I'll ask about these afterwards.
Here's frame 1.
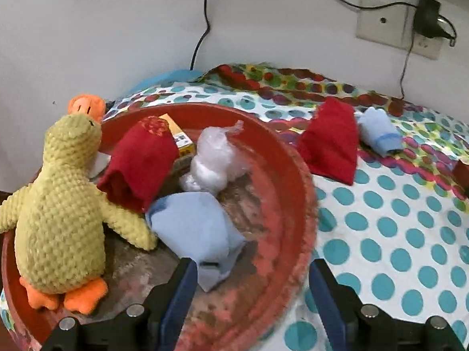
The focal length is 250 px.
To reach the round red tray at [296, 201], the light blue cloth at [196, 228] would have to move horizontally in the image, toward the right.
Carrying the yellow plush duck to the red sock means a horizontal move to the right in the frame.
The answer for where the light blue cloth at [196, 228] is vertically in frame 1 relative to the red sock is down.
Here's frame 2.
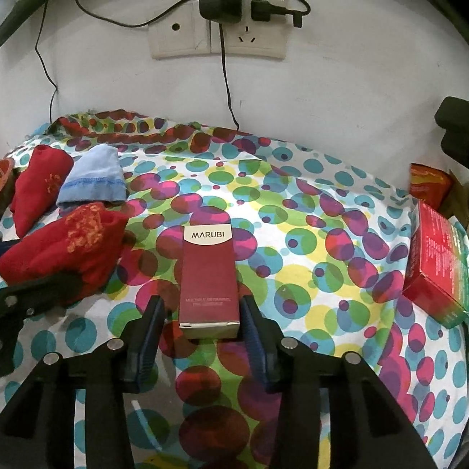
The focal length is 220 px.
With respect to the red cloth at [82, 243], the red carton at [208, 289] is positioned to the right in the frame.
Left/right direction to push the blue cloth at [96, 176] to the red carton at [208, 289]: right.
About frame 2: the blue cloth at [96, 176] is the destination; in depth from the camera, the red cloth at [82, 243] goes farther
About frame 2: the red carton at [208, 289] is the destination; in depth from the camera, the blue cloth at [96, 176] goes closer
